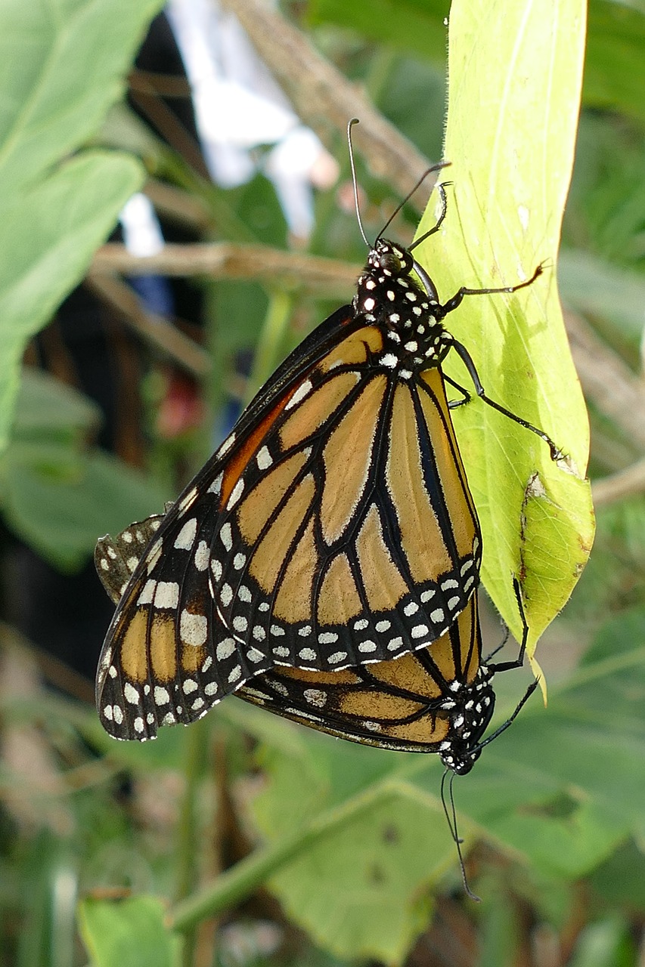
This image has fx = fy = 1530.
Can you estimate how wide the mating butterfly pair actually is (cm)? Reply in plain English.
The real width of the mating butterfly pair is roughly 3.7 centimetres.

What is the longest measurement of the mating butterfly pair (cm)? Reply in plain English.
From one end to the other, the mating butterfly pair is roughly 6.3 centimetres.

